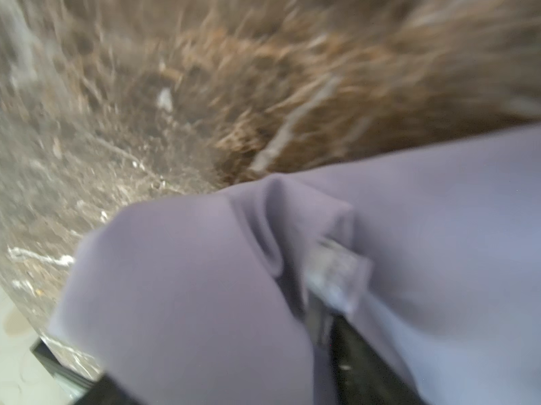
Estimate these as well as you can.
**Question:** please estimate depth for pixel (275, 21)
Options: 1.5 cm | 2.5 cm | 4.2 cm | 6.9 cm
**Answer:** 6.9 cm

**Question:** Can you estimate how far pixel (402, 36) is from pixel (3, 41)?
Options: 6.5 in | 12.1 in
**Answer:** 6.5 in

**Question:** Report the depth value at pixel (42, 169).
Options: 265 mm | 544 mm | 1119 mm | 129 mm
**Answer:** 129 mm

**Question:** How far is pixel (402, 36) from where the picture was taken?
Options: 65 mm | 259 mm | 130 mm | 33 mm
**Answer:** 65 mm

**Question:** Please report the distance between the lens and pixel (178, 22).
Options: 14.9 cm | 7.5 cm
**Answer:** 7.5 cm

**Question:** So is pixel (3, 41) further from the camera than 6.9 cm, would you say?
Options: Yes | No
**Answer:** Yes

